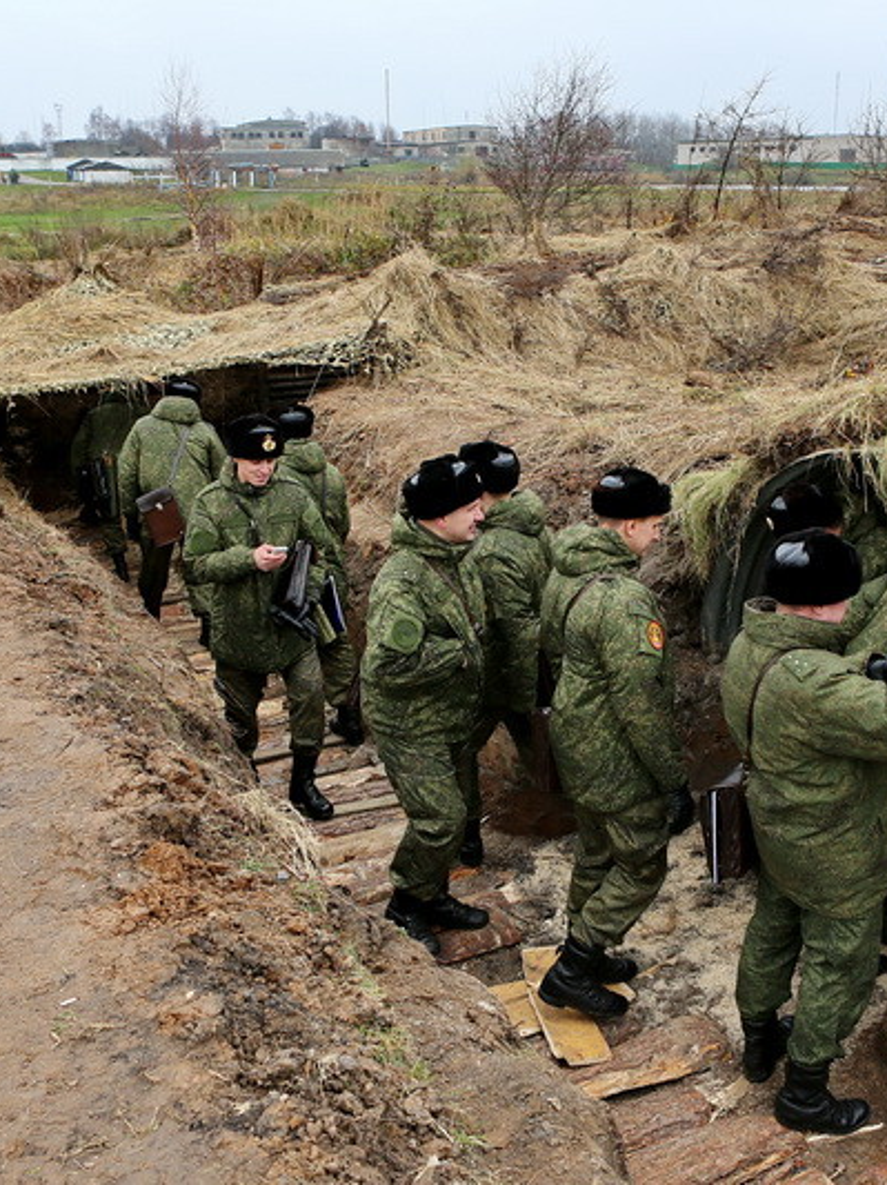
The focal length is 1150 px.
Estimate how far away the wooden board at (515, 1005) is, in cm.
473.2
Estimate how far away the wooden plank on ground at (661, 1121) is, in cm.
413.7
